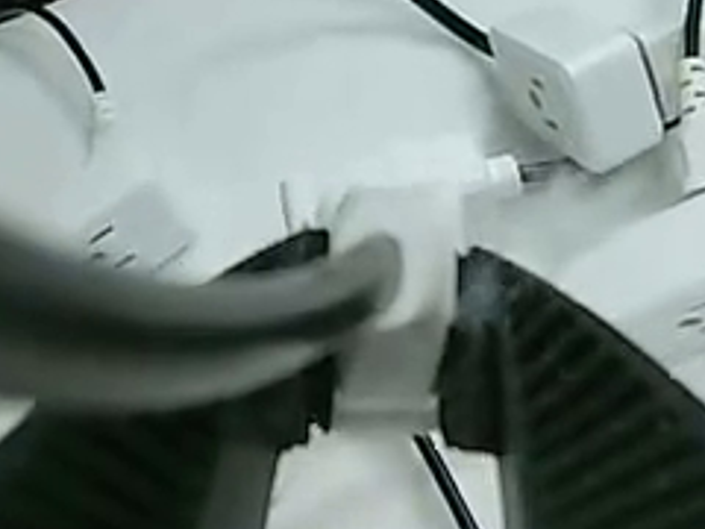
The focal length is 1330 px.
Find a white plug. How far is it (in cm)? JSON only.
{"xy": [688, 280], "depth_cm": 27.0}
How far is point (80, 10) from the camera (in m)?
0.461
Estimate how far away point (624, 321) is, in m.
0.271
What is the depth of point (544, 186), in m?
0.329
